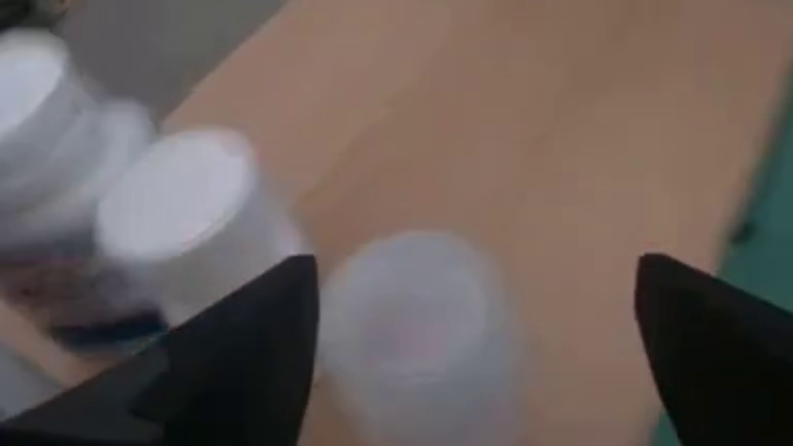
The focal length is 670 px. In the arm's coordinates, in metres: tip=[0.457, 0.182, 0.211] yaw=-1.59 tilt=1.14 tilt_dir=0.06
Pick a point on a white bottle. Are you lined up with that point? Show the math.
White bottle: at (418, 356)
Where the gripper would land if it went straight down: (494, 358)
Offset right in the picture: about -0.014 m
Offset up in the picture: about -0.001 m
Picture right, in the arm's axes = (cos(yaw), sin(yaw)) = (cos(-1.59), sin(-1.59)) = (-0.019, -1.000)
Picture up, in the arm's axes = (-sin(yaw), cos(yaw)) = (1.000, -0.019)
Move = offset right * picture right + offset up * picture up = -0.014 * (-0.019, -1.000) + (-0.001) * (1.000, -0.019) = (-0.001, 0.014) m
New position = tip + move = (0.457, 0.182) + (-0.001, 0.014) = (0.456, 0.196) m
Distance to move = sqrt((-0.001)^2 + 0.014^2) = 0.014 m
Lined up (within 0.02 m)? 0.014 < 0.02, so yes
